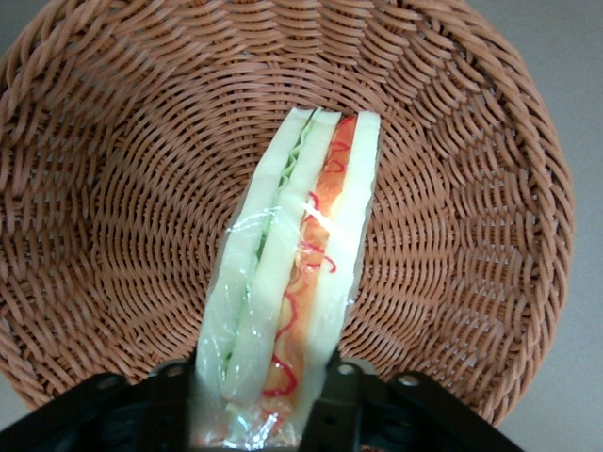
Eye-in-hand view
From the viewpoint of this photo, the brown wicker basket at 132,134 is 20.2 cm away.
